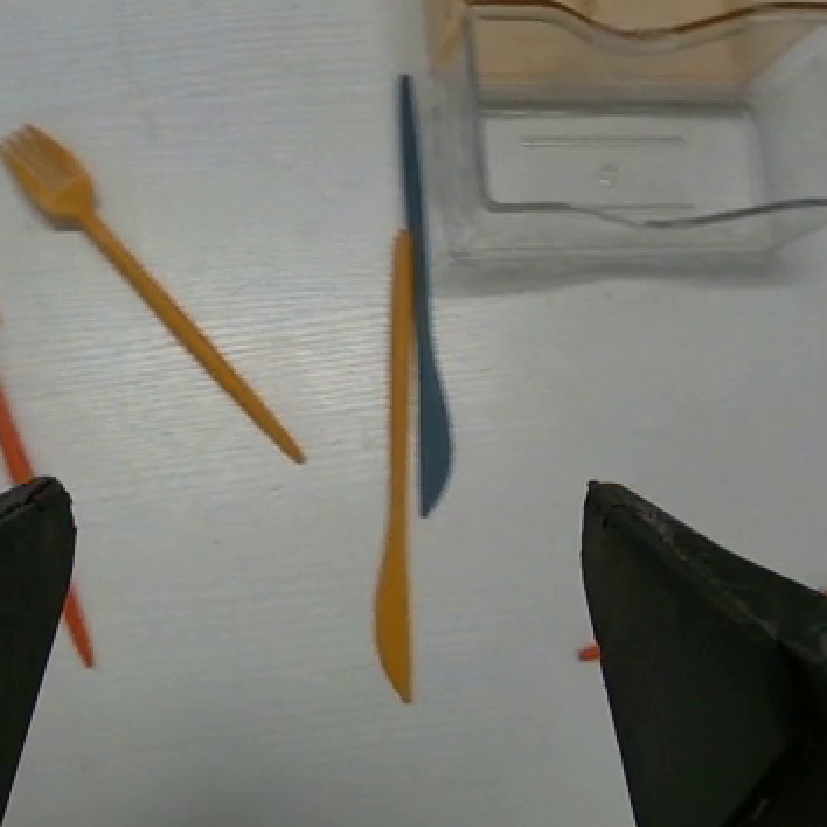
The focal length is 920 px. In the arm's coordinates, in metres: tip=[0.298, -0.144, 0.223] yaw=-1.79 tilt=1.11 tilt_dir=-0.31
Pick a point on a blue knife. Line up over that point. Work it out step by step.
Blue knife: at (433, 400)
Going straight down, the gripper lands at: (248, 559)
Gap right in the picture ≈ 0.073 m
Gap up in the picture ≈ 0.065 m
Picture right, in the arm's axes = (cos(yaw), sin(yaw)) = (cos(-1.79), sin(-1.79)) = (-0.217, -0.976)
Picture up, in the arm's axes = (-sin(yaw), cos(yaw)) = (0.976, -0.217)
Move = gap right × picture right + gap up × picture up = 0.073 × (-0.217, -0.976) + 0.065 × (0.976, -0.217) = (0.048, -0.085) m
New position = tip + move = (0.298, -0.144) + (0.048, -0.085) = (0.346, -0.229) m
Distance to move = √(0.048² + (-0.085)²) = 0.098 m
Lined up to begin with (within 0.02 m)? 0.098 ≥ 0.02, so no
